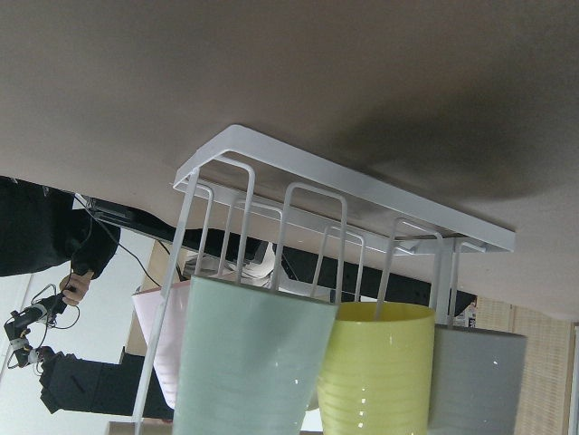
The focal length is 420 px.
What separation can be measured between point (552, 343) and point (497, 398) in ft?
4.739

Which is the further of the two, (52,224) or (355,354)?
(52,224)

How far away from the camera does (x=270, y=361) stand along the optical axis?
17.9cm

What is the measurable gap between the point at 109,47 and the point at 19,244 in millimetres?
1448

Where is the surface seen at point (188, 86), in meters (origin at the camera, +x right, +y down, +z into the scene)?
(-0.045, -0.059, 0.185)

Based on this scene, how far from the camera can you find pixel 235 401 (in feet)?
0.582

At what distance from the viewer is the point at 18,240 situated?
1.355 m

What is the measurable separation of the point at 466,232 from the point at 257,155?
0.158 meters

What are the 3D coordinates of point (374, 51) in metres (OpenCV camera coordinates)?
(0.027, -0.054, 0.135)

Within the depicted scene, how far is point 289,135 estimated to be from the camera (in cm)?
21.6

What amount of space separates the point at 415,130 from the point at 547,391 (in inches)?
61.03

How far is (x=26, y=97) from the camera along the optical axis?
23.7 centimetres

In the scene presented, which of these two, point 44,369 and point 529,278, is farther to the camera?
point 44,369

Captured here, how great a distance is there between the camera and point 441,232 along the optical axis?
1.155 feet

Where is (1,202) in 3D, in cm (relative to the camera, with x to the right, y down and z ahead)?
(-91.6, -5.5, 133.0)

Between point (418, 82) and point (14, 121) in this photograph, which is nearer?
point (418, 82)

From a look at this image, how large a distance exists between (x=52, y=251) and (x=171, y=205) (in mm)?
1152

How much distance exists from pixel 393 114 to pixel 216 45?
0.075 meters

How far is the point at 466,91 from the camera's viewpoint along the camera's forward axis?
147 millimetres

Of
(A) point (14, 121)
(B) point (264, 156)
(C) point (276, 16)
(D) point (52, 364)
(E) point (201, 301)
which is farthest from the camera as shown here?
(D) point (52, 364)

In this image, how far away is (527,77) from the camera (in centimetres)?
13.2

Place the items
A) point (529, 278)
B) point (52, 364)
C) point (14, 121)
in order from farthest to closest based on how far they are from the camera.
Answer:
point (52, 364), point (529, 278), point (14, 121)

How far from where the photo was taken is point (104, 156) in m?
0.330
